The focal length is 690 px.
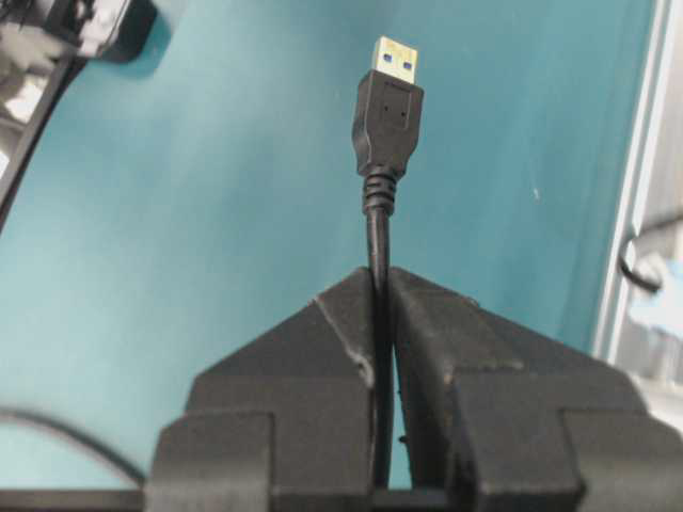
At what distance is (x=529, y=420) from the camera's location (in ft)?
0.239

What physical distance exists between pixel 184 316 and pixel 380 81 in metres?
0.130

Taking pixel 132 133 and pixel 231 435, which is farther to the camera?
pixel 132 133

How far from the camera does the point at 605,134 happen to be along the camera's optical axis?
256 mm

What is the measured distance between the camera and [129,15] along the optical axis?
26.8 cm

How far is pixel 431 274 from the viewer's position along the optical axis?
0.821 feet

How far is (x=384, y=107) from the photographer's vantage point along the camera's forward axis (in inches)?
6.44

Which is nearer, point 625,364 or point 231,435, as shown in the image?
point 231,435

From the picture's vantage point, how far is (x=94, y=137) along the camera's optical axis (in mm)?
278

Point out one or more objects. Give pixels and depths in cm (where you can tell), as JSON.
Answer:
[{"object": "wire", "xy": [377, 256]}, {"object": "plug", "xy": [387, 108], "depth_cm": 16.4}]

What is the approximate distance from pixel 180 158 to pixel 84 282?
0.060 m

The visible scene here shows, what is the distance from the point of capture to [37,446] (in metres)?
0.248

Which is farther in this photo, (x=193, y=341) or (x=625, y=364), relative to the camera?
(x=193, y=341)

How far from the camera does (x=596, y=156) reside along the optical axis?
25.5 centimetres

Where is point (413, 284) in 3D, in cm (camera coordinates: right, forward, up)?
(1.4, 13.1, -0.4)

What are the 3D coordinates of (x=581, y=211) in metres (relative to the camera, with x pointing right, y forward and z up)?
(0.088, 0.250, 0.019)

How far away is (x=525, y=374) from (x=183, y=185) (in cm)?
21.1

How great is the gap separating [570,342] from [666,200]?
0.186 ft
